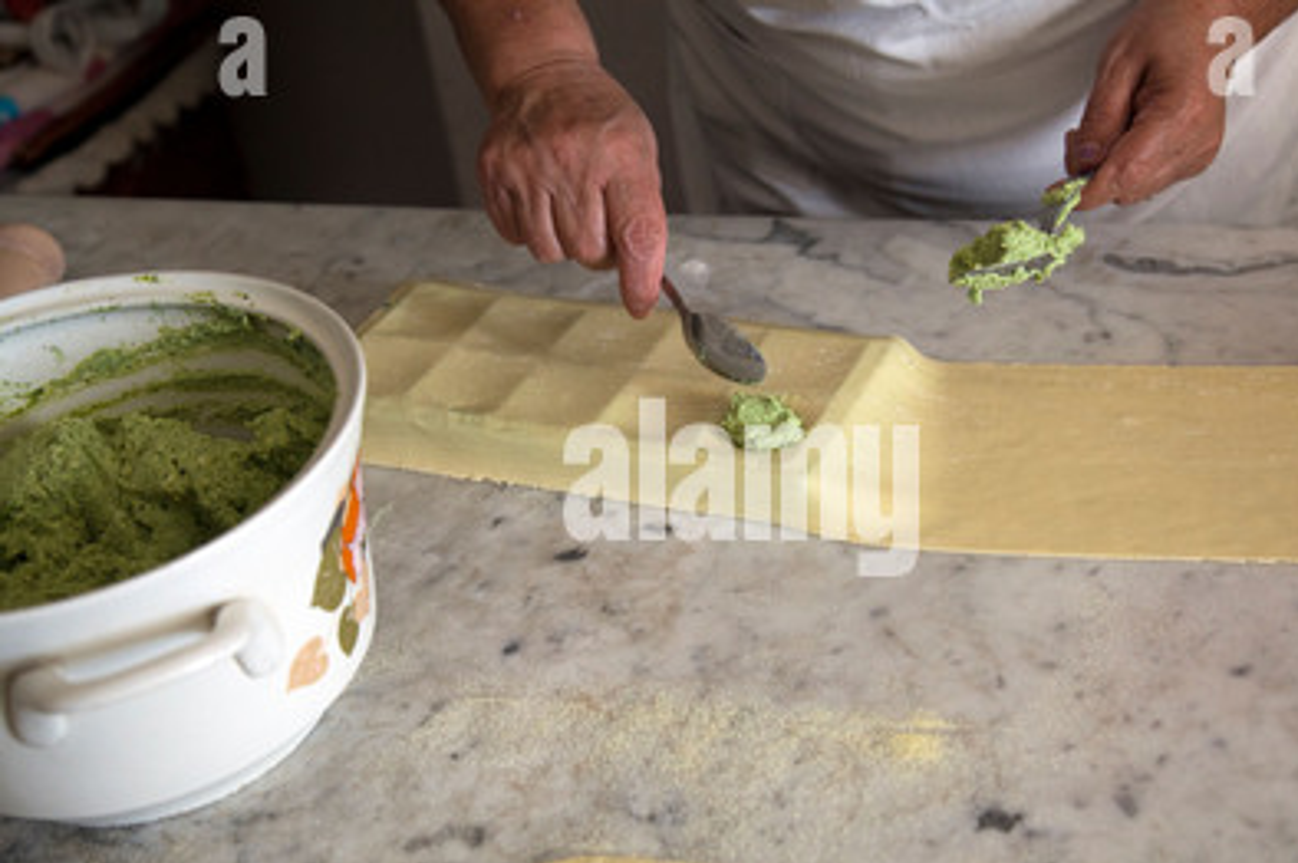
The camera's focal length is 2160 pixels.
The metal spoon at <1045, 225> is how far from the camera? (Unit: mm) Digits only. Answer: 1077
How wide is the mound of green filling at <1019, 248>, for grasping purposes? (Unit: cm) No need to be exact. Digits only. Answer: 3
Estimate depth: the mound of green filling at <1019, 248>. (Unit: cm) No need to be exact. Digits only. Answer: 100
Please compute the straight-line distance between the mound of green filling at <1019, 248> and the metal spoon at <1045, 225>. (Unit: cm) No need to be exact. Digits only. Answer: 8
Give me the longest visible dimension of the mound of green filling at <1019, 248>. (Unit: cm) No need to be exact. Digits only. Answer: 8
